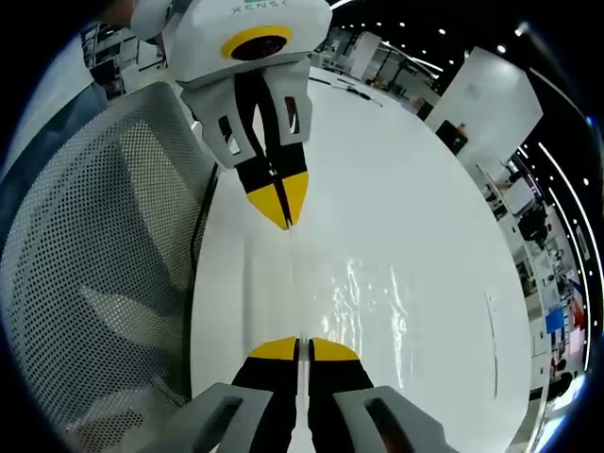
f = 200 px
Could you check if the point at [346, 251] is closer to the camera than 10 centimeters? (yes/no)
no
